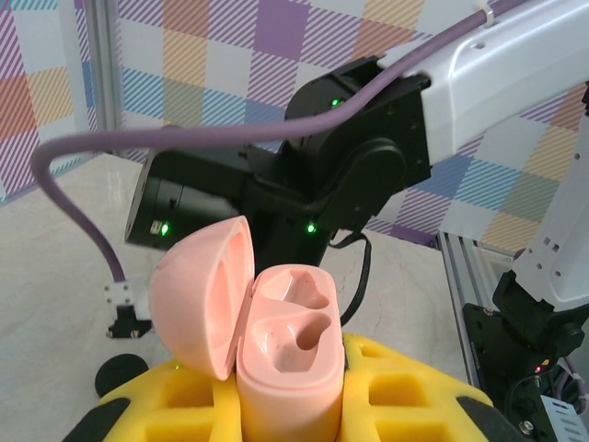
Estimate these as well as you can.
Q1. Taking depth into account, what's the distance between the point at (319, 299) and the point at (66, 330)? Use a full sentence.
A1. Going straight from the point at (319, 299) to the point at (66, 330) covers 41.9 centimeters.

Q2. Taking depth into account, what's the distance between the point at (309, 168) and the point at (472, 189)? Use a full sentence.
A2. Going straight from the point at (309, 168) to the point at (472, 189) covers 60.1 centimeters.

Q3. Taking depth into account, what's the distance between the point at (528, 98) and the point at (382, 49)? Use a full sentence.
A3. Going straight from the point at (528, 98) to the point at (382, 49) covers 46.0 centimeters.

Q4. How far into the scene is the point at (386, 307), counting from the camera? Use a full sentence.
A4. The estimated depth of the point at (386, 307) from the camera is 52.8 centimeters.

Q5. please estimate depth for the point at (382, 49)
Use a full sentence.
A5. From the look of it, the point at (382, 49) is 60.7 centimeters from the camera.

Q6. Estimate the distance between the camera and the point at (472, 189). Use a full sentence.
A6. Measured from the camera, the point at (472, 189) is 68.8 centimeters away.

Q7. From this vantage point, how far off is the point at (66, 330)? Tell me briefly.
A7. The depth of the point at (66, 330) is 40.0 centimeters.

